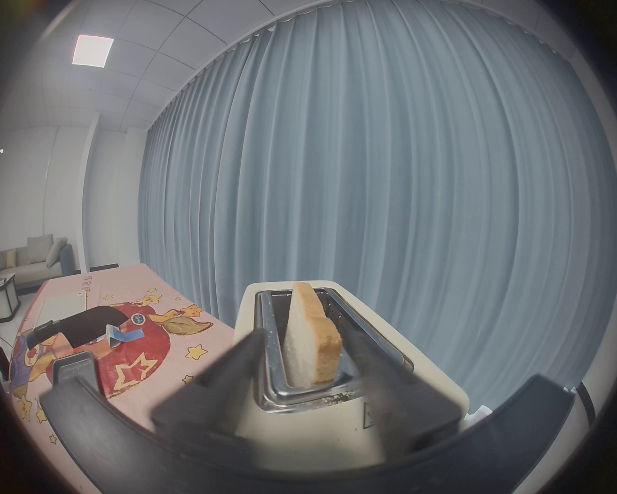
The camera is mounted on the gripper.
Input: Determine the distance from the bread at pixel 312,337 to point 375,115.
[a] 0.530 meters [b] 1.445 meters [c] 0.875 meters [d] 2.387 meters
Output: [c] 0.875 meters
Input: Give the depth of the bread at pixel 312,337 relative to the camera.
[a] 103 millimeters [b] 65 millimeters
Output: [b] 65 millimeters
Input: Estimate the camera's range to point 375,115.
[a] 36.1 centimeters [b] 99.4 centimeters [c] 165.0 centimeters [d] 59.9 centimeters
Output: [d] 59.9 centimeters
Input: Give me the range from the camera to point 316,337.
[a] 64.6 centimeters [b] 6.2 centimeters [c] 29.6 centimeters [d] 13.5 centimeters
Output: [b] 6.2 centimeters
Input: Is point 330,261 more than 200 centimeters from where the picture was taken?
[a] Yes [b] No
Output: [b] No
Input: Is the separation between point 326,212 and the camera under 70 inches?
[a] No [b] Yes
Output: [b] Yes
